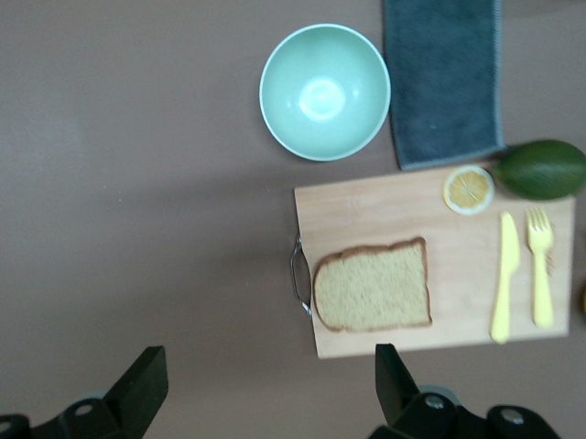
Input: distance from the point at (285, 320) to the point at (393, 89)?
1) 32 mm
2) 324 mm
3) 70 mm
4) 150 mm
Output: 2
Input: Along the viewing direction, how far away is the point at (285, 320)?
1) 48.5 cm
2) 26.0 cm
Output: 1
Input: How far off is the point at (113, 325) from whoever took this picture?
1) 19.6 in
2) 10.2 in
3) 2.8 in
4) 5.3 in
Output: 1
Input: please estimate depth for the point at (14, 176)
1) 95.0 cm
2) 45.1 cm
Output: 2
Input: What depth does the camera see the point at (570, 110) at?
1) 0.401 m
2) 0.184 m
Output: 1
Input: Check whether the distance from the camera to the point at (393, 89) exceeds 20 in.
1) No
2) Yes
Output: 1
